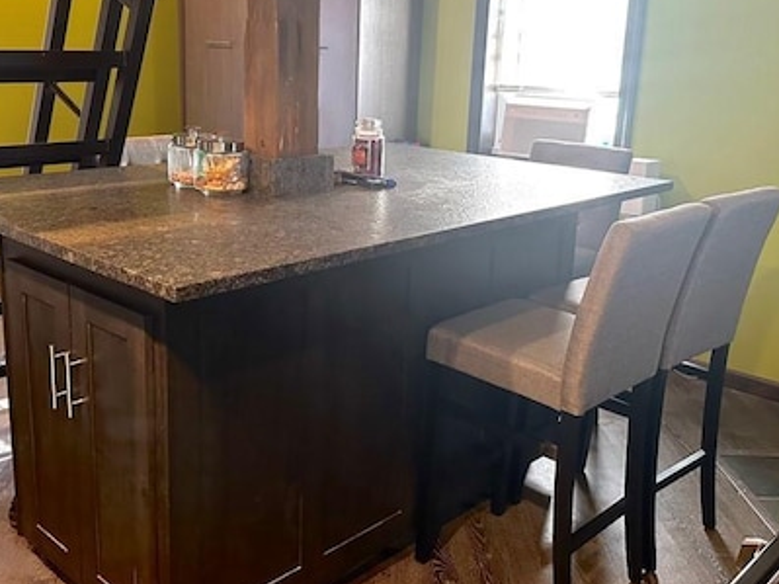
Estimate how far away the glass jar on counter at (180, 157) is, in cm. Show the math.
Opposite edges: (182, 133), (180, 189)
True span ~ 15.1 cm
Apparent span = sqrt((182 - 180)**2 + (189 - 133)**2) = 56 px
Focal length ~ 860 px
Depth = focal length * true span / apparent span = 860 * 15.1 / 56 = 231.9 cm
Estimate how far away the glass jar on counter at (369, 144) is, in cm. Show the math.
Opposite edges: (368, 117), (367, 176)
True span ~ 17.4 cm
Apparent span = sqrt((368 - 367)**2 + (176 - 117)**2) = 59 px
Depth = focal length * true span / apparent span = 860 * 17.4 / 59 = 253.6 cm
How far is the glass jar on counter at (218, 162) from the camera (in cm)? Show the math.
Opposite edges: (221, 138), (221, 193)
True span ~ 14.6 cm
Apparent span = 193 - 138 = 55 px
Depth = focal length * true span / apparent span = 860 * 14.6 / 55 = 228.3 cm
